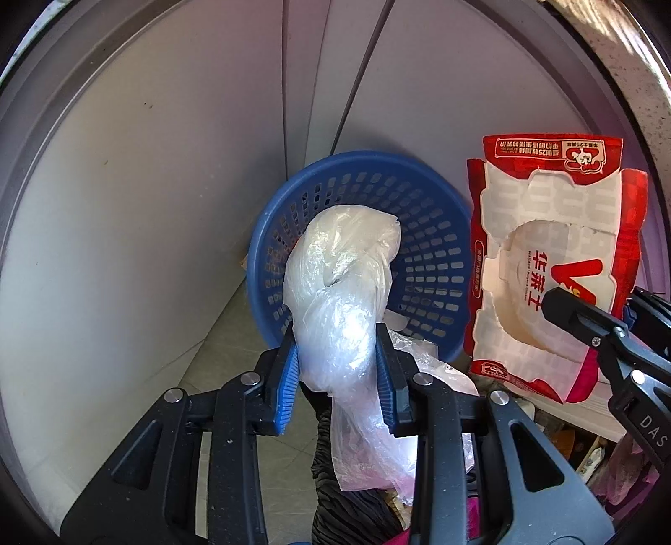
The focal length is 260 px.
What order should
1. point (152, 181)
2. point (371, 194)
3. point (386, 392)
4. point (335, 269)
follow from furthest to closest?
point (371, 194), point (152, 181), point (335, 269), point (386, 392)

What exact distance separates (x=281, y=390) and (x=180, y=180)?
15.7 centimetres

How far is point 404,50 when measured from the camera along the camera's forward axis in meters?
0.134

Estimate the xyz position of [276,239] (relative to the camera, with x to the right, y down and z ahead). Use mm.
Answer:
(-61, -27, 260)

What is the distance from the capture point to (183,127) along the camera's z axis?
0.383 ft

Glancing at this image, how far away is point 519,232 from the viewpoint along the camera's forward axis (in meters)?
0.109

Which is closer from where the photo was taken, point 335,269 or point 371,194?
point 335,269

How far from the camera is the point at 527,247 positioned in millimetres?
106

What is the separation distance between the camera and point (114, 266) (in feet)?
0.420

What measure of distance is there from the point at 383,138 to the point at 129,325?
12.84 inches

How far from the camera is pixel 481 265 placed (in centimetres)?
13.0

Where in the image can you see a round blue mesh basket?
[424,218]

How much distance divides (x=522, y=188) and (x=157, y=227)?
0.763ft

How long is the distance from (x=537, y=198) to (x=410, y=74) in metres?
0.136

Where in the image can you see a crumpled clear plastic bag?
(344, 268)

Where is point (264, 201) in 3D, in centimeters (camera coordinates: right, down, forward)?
(-11.0, -9.8, 37.5)

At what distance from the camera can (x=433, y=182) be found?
0.809ft

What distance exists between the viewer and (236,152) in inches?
7.89

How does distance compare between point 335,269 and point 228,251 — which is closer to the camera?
point 335,269
